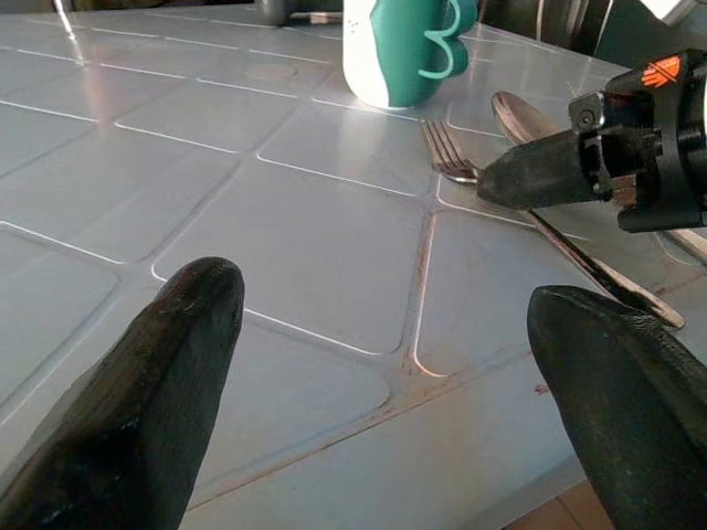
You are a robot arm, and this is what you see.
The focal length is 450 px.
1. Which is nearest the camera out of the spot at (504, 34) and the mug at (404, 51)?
the mug at (404, 51)
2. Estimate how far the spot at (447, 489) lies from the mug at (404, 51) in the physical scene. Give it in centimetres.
about 26.7 cm
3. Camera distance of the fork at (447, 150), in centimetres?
about 27.5 cm
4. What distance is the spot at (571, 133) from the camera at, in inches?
about 6.5 in
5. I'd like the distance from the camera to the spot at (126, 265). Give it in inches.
about 7.0 in
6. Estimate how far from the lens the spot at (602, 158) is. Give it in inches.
about 6.1 in
